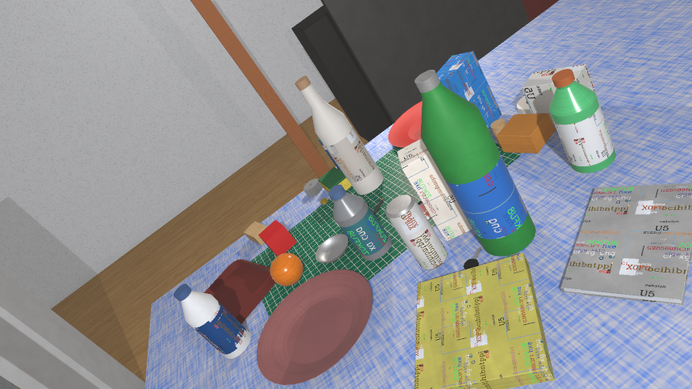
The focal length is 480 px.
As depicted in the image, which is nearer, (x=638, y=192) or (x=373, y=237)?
(x=638, y=192)

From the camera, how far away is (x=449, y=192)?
2.635 feet

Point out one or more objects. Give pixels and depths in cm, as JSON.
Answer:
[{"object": "gear", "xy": [312, 188], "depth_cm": 126.5}, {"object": "box", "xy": [254, 232], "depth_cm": 122.9}, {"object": "bottle", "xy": [342, 141], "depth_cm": 106.1}]

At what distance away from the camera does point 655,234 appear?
63.3 cm

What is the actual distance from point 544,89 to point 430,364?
0.558 m

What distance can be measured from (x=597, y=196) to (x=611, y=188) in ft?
0.074

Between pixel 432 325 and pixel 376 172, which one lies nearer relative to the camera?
pixel 432 325

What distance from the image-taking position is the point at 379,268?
901 mm

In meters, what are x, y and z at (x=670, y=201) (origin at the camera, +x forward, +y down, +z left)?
(0.658, 0.010, -0.442)

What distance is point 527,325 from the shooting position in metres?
0.616

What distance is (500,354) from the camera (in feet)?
1.983

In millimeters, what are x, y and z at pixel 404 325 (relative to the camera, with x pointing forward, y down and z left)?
(760, 206, -93)

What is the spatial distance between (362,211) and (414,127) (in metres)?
0.452

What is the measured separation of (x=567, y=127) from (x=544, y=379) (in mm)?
391

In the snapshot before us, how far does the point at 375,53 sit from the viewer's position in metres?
2.246

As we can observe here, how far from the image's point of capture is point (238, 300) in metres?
1.073

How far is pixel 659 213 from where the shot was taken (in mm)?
653

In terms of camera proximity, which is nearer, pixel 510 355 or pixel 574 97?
pixel 510 355
